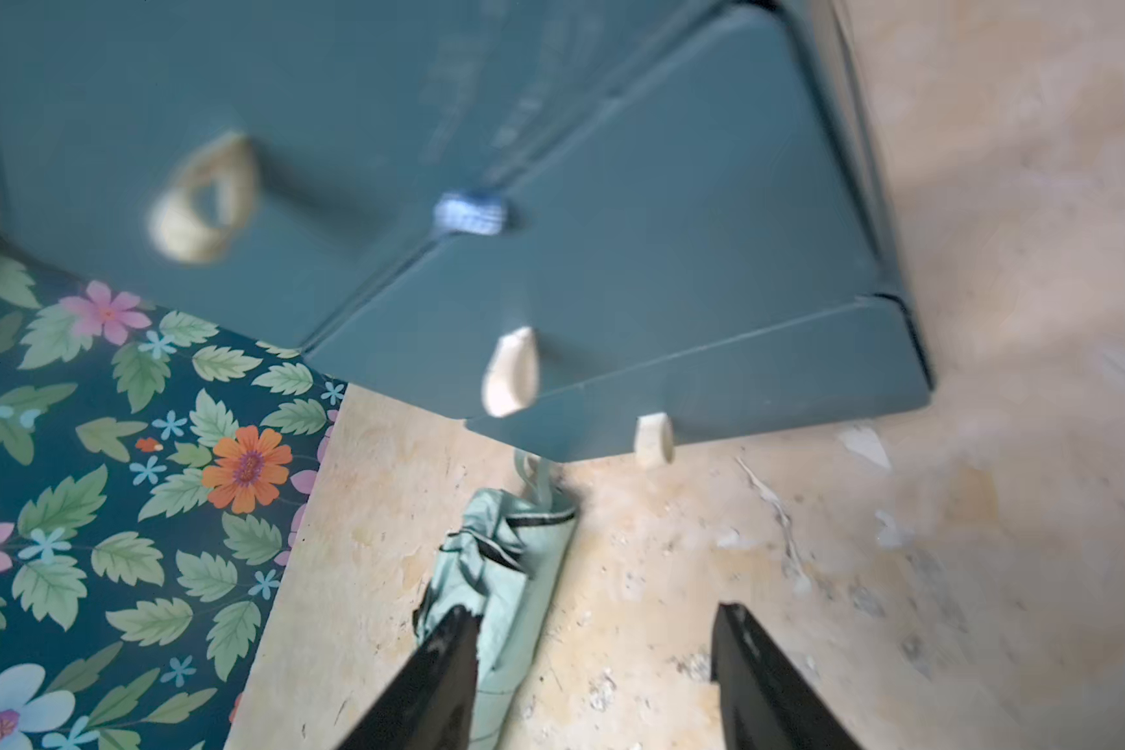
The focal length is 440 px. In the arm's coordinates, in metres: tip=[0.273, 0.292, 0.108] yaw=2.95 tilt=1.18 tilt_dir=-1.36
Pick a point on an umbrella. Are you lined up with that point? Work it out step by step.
Umbrella: at (513, 560)
Spot straight below the gripper: (772, 647)
Offset right in the image ≈ -0.104 m
Offset up in the image ≈ 0.035 m
Image right, in the arm's axes = (cos(yaw), sin(yaw)) = (cos(2.95), sin(2.95)) = (-0.982, 0.190)
Image up, in the arm's axes = (-sin(yaw), cos(yaw)) = (-0.190, -0.982)
Move = offset right × image right + offset up × image up = -0.104 × (-0.982, 0.190) + 0.035 × (-0.190, -0.982) = (0.095, -0.054) m
Target = tip + move = (0.273, 0.292) + (0.095, -0.054) = (0.368, 0.238) m
Distance to move = √(0.095² + (-0.054)²) = 0.109 m
Lined up (within 0.02 m)? 0.109 ≥ 0.02, so no
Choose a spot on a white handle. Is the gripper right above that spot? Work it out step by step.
White handle: at (512, 370)
Spot straight below the gripper: (772, 647)
Offset right in the image ≈ -0.010 m
Offset up in the image ≈ 0.058 m
Image right, in the arm's axes = (cos(yaw), sin(yaw)) = (cos(2.95), sin(2.95)) = (-0.982, 0.190)
Image up, in the arm's axes = (-sin(yaw), cos(yaw)) = (-0.190, -0.982)
Move = offset right × image right + offset up × image up = -0.010 × (-0.982, 0.190) + 0.058 × (-0.190, -0.982) = (-0.001, -0.059) m
Target = tip + move = (0.273, 0.292) + (-0.001, -0.059) = (0.272, 0.233) m
Distance to move = √((-0.001)² + (-0.059)²) = 0.059 m
Lined up (within 0.02 m)? 0.059 ≥ 0.02, so no
